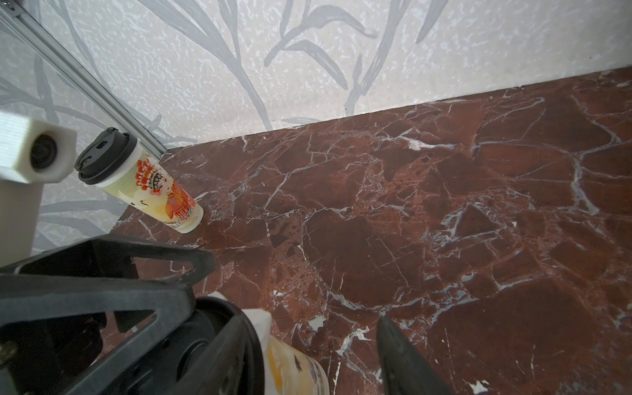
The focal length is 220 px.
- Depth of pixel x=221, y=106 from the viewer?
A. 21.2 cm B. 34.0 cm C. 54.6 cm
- C
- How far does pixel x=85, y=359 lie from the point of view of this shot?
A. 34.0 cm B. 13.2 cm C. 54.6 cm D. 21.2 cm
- B
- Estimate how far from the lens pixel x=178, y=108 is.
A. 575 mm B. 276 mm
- A
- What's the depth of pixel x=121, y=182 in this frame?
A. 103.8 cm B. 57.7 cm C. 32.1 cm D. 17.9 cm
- C
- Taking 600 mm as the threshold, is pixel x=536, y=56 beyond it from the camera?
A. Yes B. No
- B
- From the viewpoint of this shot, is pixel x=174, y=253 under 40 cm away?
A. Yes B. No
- A
